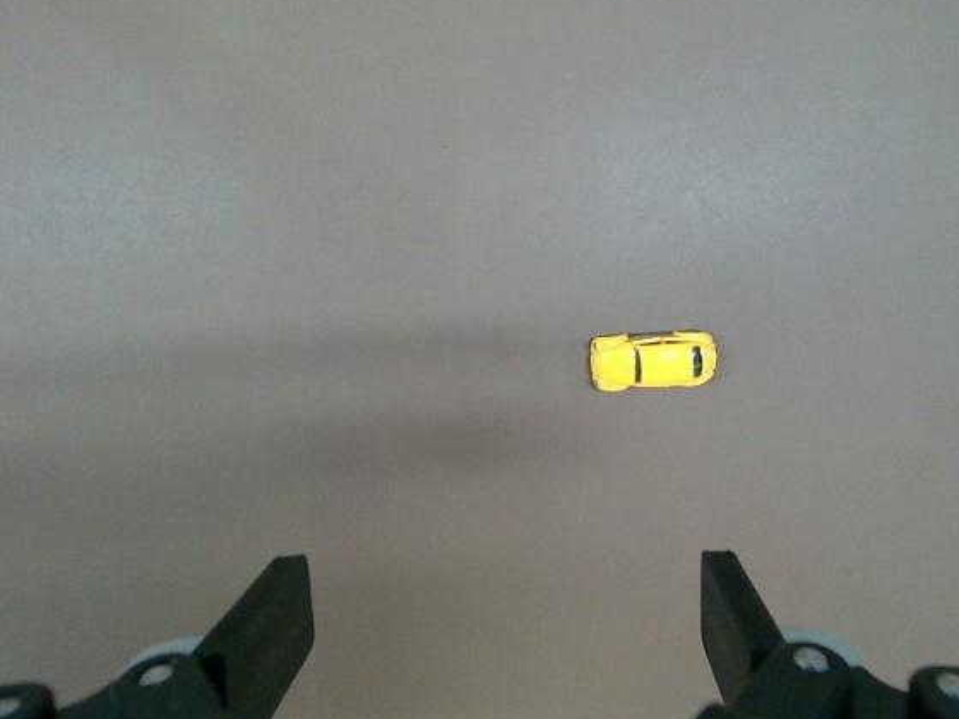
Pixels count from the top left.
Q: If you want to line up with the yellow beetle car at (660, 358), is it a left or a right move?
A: right
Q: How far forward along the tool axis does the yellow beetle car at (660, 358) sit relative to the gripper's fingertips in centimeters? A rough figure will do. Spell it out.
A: thirty-nine centimetres
